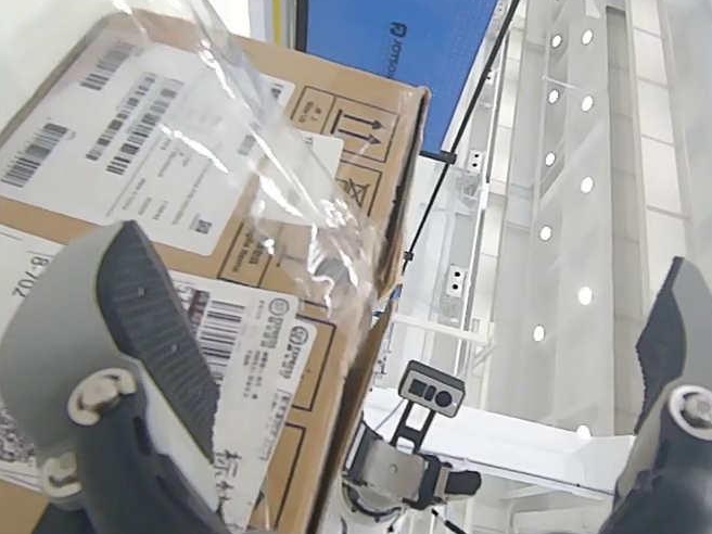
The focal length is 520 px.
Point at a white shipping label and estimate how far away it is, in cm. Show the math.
Position in the image: (140, 135)
Endpoints: (38, 106), (253, 170)
Size in the image = sqrt((253 - 38)^2 + (170 - 106)^2) = 224 px
Physical size: about 9.8 cm
Distance from the camera = focal length * physical size / size in the image = 520 * 9.8 / 224 = 22.8 cm
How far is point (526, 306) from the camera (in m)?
7.179
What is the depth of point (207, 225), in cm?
20.9
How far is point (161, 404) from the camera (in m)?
0.084
